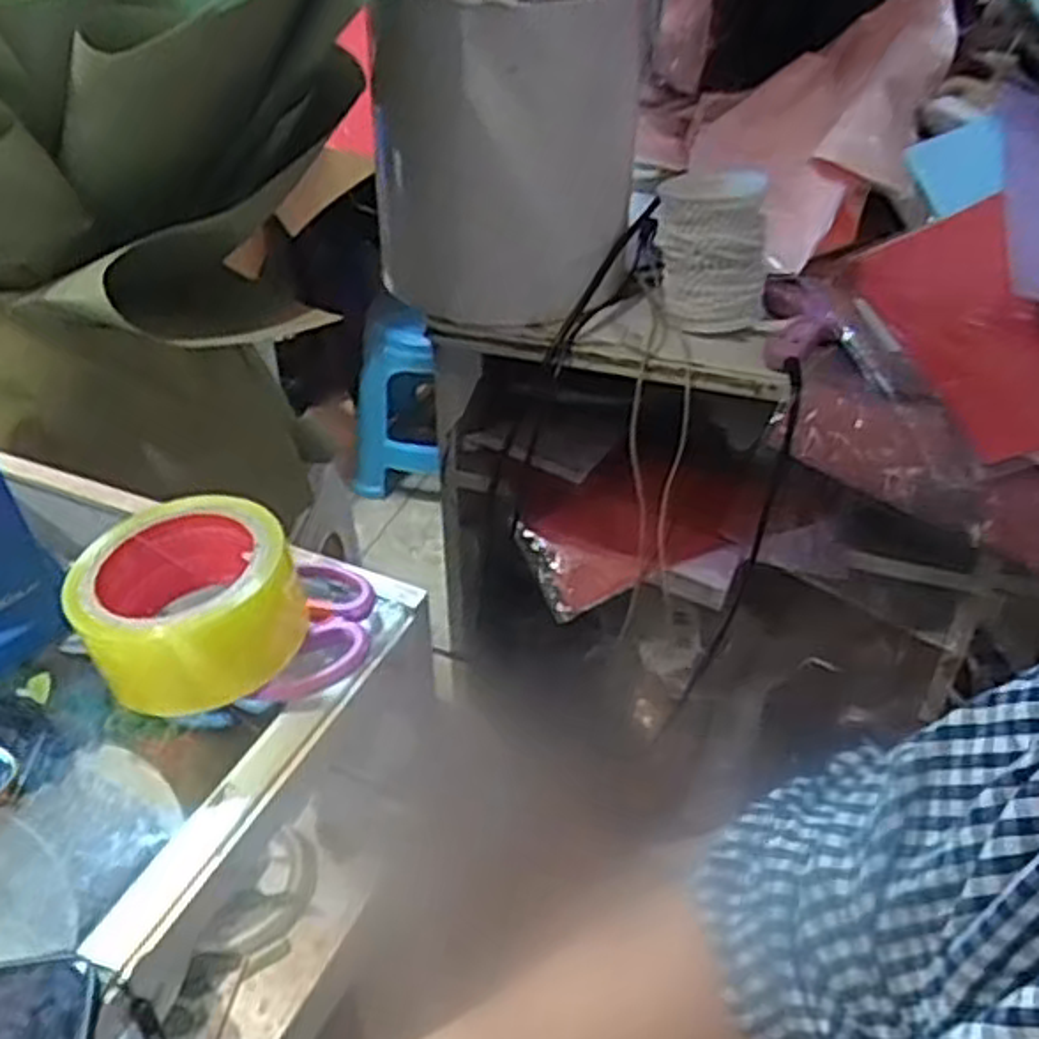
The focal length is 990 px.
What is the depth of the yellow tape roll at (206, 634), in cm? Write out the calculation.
Edges: (61, 606), (305, 606)
Real span ≈ 11.9 cm
Span in the image = 305 - 61 = 244 px
Depth = focal length × real span / span in the image = 990 × 11.9 / 244 = 48.3 cm
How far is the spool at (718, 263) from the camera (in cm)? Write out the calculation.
Edges: (712, 172), (712, 334)
Real span ≈ 13.9 cm
Span in the image = 334 - 172 = 162 px
Depth = focal length × real span / span in the image = 990 × 13.9 / 162 = 84.9 cm
